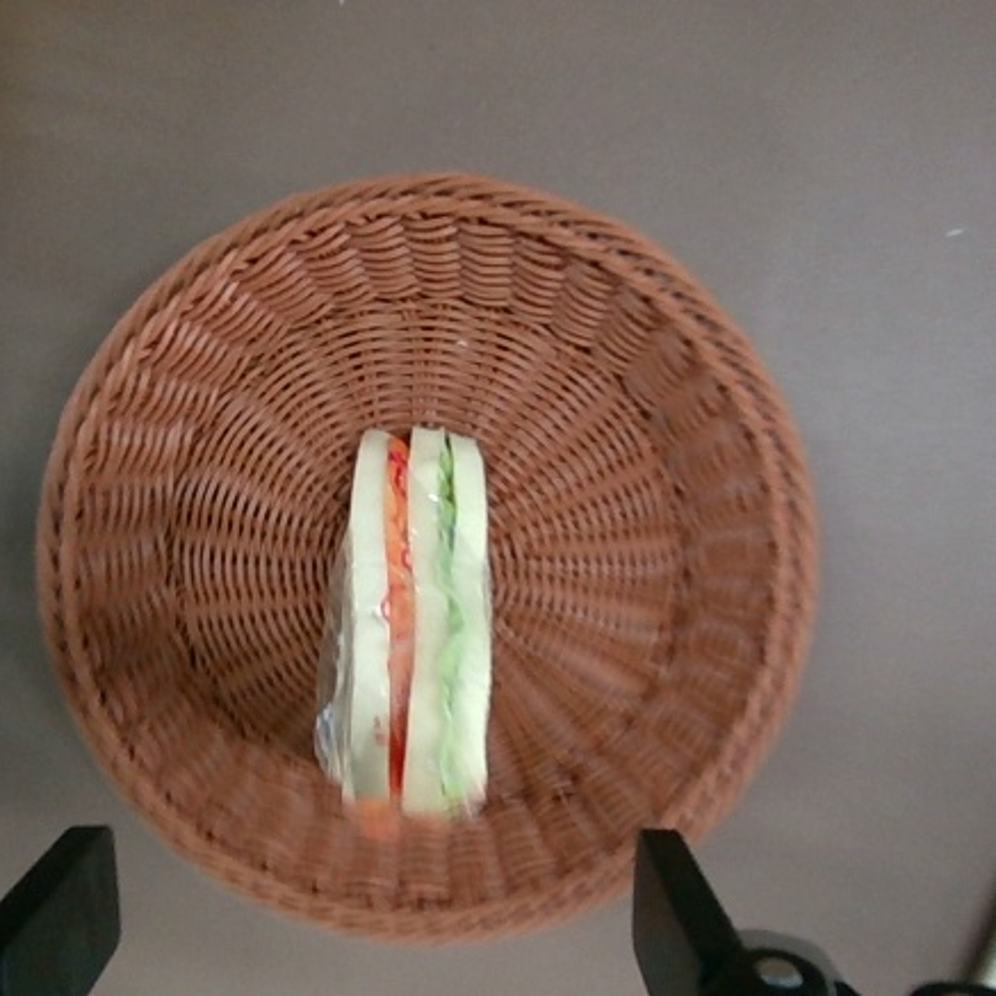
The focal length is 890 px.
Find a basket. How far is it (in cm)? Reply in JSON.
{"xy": [169, 456], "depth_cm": 36.7}
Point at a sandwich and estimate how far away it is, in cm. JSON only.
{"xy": [415, 621], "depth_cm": 30.2}
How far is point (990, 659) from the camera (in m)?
0.389
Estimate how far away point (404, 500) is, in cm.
32.8
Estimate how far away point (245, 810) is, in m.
0.370
